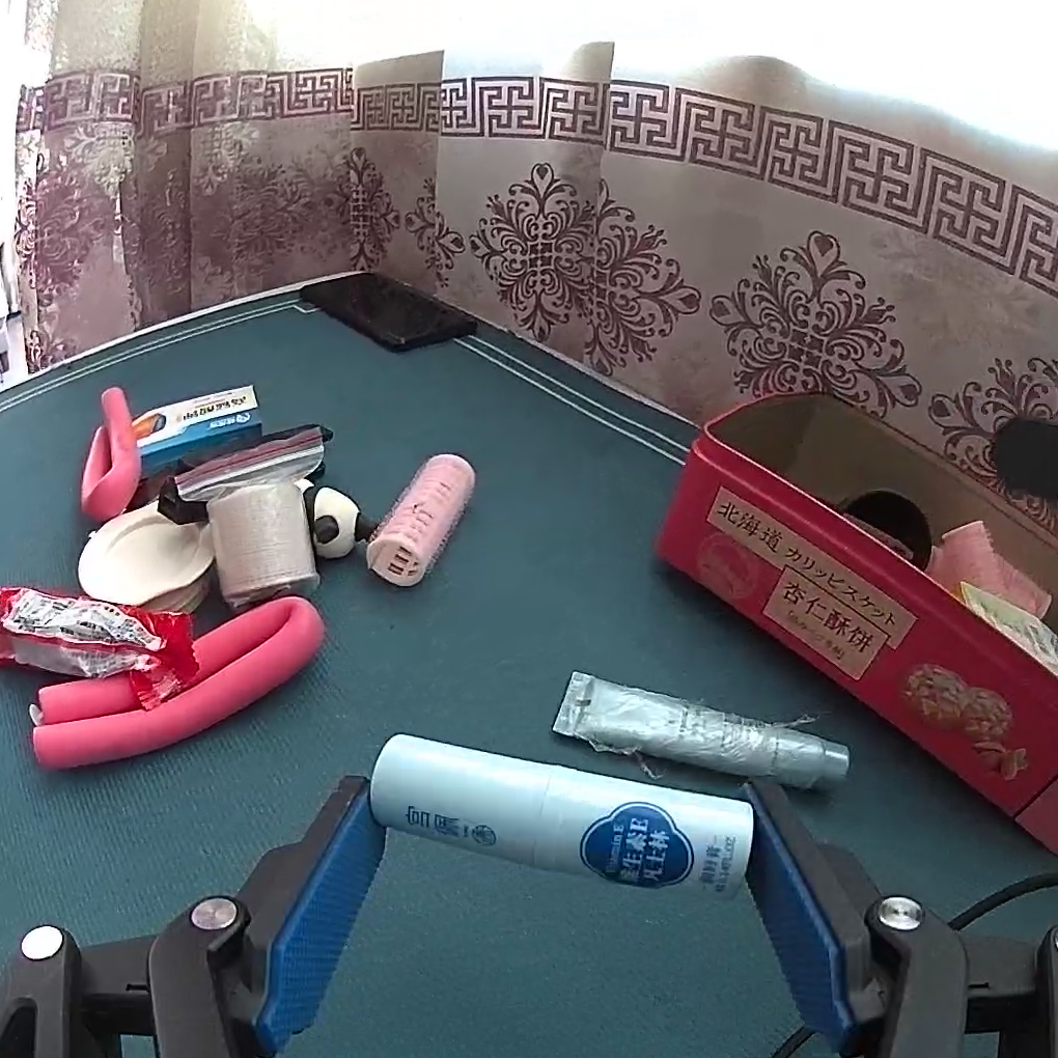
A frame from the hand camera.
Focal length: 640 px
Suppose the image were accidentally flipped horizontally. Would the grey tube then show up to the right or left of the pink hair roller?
left

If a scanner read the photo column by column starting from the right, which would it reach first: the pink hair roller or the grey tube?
the grey tube

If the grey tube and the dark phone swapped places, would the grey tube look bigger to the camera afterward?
no

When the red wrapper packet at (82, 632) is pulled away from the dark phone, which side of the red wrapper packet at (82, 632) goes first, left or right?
left

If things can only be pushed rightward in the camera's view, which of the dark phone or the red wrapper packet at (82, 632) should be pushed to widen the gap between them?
the dark phone

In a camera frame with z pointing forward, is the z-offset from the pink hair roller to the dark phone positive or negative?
positive

